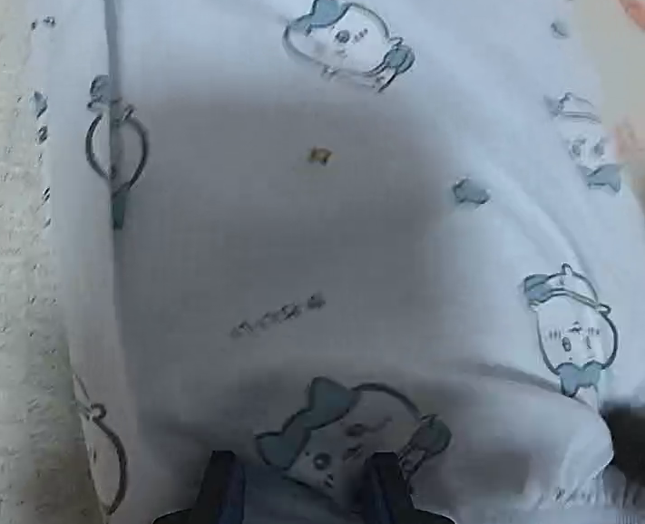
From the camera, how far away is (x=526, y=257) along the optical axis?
4.74 inches

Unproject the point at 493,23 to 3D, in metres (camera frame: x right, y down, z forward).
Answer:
(0.051, -0.073, 0.152)

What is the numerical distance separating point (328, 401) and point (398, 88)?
2.88 inches

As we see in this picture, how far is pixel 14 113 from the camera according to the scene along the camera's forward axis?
0.115 m

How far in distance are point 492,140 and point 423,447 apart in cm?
7.4

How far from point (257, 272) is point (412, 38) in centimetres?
7.5

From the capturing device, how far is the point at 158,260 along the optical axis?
10.1cm

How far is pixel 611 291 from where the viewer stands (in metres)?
0.129

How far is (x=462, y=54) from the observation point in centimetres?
14.0

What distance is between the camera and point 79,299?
0.091 metres

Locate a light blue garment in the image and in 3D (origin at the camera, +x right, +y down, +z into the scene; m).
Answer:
[339,134], at (0.004, -0.027, 0.118)

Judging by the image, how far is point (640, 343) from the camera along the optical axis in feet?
0.421

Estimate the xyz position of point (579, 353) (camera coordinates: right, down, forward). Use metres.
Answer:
(0.059, 0.020, 0.118)

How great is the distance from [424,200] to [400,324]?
0.091ft

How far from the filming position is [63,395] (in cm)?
10.4
